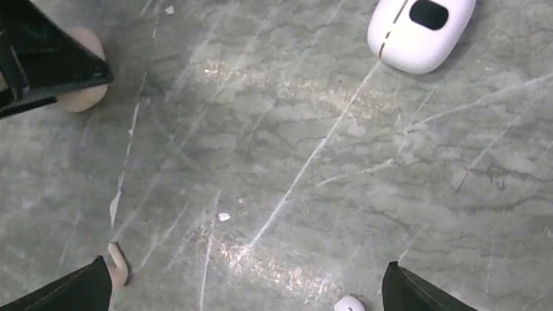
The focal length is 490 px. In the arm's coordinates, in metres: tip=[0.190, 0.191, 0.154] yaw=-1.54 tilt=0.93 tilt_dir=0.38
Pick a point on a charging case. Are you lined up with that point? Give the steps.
Charging case: at (424, 9)
Spot straight below the gripper: (358, 241)
Gap right in the picture ~ 0.039 m
Gap up in the picture ~ 0.118 m
Picture right, in the arm's axes = (cos(yaw), sin(yaw)) = (cos(-1.54), sin(-1.54)) = (0.031, -1.000)
Picture up, in the arm's axes = (-sin(yaw), cos(yaw)) = (1.000, 0.031)
Move = gap right * picture right + gap up * picture up = 0.039 * (0.031, -1.000) + 0.118 * (1.000, 0.031) = (0.119, -0.035) m
Target = tip + move = (0.190, 0.191) + (0.119, -0.035) = (0.309, 0.156) m
Distance to move = sqrt(0.119**2 + (-0.035)**2) = 0.124 m
Lined up (within 0.02 m)? 0.124 >= 0.02, so no
